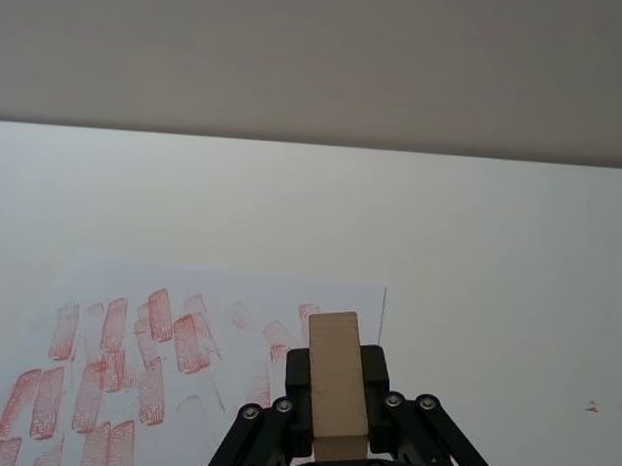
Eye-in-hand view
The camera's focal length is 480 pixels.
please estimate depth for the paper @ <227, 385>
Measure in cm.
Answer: Somewhere near 25.1 cm.
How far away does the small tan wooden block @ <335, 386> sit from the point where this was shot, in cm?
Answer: Somewhere near 15.7 cm.
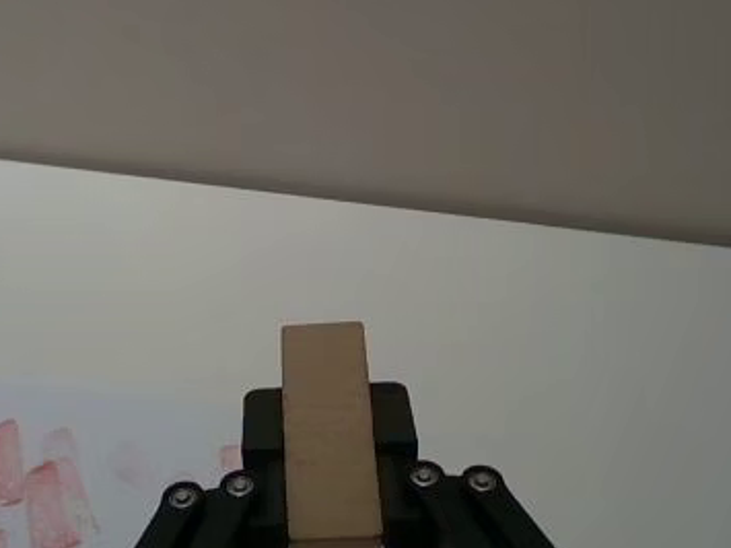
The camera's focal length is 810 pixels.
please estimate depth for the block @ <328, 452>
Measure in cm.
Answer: Somewhere near 16.2 cm.
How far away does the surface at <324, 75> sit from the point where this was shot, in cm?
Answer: Somewhere near 38.6 cm.
